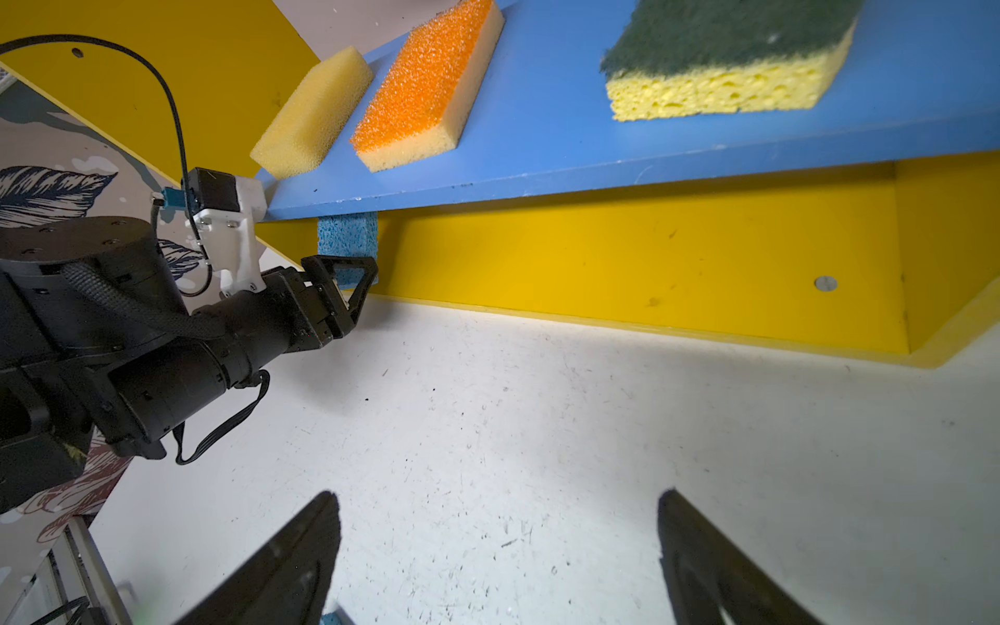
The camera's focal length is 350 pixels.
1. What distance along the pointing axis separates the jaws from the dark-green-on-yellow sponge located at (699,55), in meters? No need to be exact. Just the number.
0.07
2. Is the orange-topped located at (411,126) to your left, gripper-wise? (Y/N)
Y
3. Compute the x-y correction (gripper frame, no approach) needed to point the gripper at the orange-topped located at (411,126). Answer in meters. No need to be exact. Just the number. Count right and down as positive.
[-0.05, -0.09]
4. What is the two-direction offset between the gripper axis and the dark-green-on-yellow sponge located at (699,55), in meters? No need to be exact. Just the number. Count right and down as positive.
[0.06, -0.10]
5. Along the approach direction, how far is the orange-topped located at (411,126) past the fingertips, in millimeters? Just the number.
147
